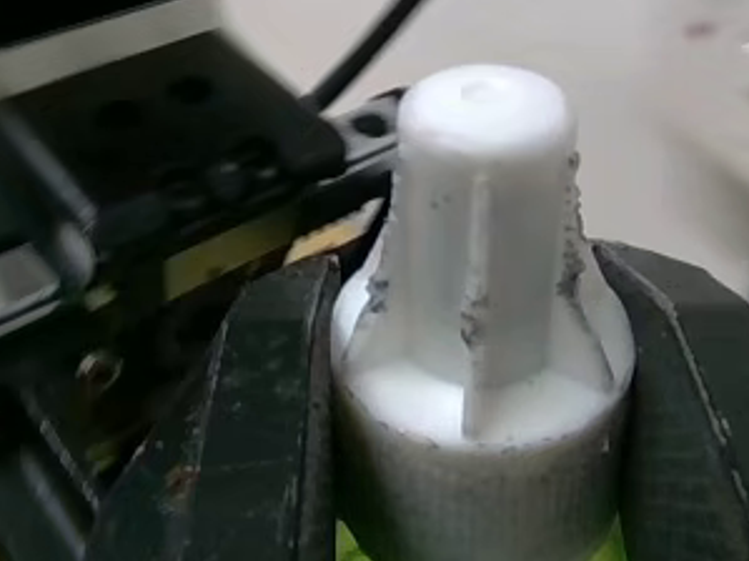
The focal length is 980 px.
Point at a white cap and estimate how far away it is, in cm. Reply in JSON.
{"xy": [484, 331], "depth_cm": 7.2}
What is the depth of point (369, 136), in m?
0.14
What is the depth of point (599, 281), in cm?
8.1
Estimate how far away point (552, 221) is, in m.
0.07
